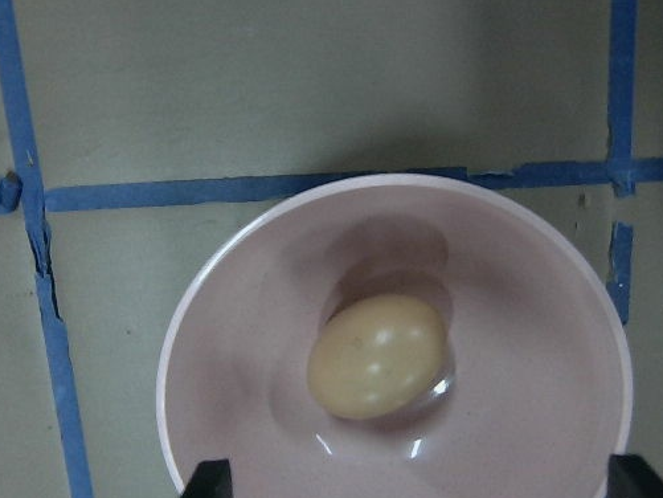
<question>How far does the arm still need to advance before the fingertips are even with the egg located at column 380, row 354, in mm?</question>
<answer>Approximately 63 mm</answer>
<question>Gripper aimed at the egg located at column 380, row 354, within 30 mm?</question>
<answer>Yes</answer>
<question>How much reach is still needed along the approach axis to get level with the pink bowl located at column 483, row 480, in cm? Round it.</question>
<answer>Approximately 7 cm</answer>
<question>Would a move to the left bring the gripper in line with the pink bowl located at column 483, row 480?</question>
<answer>No</answer>
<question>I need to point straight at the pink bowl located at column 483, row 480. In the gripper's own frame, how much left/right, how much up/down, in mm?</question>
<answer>31 mm to the right / 34 mm down</answer>
